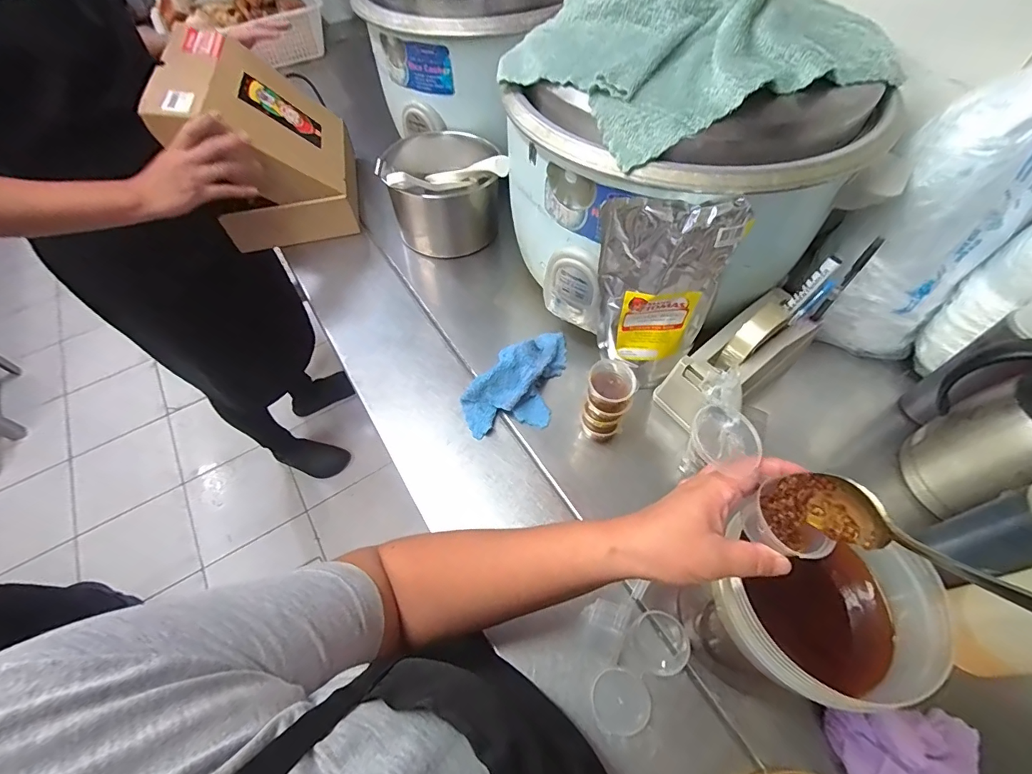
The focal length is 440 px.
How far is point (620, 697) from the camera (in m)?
0.389
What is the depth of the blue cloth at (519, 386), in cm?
56.5
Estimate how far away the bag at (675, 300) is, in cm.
49.6
